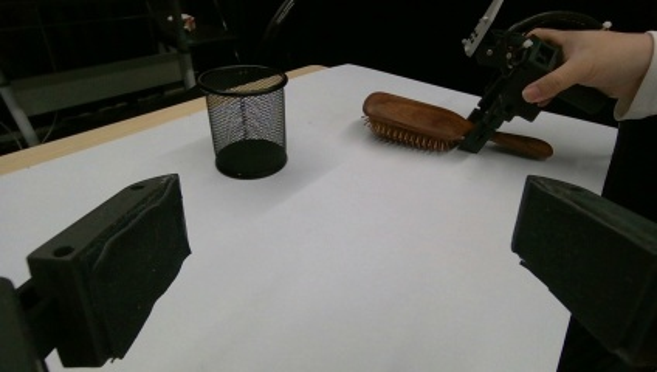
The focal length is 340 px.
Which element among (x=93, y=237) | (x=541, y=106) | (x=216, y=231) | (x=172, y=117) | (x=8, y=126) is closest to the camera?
(x=93, y=237)

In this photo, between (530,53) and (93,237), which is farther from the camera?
(530,53)

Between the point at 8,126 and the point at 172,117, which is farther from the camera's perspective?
the point at 8,126

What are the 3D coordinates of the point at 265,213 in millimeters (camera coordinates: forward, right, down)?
(325, -60, 26)

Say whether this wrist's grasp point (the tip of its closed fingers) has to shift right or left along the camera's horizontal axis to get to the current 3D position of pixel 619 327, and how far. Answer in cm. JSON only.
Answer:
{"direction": "right", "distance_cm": 4.7}

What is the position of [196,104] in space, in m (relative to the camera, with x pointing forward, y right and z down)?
(0.556, -0.220, -0.135)

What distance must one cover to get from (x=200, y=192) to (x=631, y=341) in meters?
0.34

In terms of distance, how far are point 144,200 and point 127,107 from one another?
231.8cm

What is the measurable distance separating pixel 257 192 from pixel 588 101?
0.38 meters

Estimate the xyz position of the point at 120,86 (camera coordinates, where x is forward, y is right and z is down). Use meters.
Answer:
(1.595, -0.996, -0.478)

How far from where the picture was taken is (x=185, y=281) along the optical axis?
0.837 ft

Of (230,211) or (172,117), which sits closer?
(230,211)

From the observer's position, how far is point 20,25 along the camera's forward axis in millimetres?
1455

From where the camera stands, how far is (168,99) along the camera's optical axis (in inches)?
83.71

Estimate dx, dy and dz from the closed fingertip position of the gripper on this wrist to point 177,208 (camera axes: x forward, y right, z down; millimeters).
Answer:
(-23, -50, 4)

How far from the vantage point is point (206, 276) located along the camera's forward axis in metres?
0.26

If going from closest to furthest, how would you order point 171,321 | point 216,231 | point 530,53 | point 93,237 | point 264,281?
point 93,237, point 171,321, point 264,281, point 216,231, point 530,53

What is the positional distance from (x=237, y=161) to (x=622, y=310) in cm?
33.3

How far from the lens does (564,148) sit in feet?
1.50

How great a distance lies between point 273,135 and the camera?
354mm

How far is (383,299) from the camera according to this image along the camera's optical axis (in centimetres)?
25.0

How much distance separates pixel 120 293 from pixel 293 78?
0.63m

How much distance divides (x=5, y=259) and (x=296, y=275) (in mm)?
230

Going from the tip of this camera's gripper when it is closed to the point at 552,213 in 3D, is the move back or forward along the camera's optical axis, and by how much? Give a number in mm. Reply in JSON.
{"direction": "back", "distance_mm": 32}

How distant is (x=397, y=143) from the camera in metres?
0.45

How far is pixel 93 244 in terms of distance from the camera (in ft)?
0.20

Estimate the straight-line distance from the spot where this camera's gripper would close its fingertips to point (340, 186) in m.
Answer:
0.25
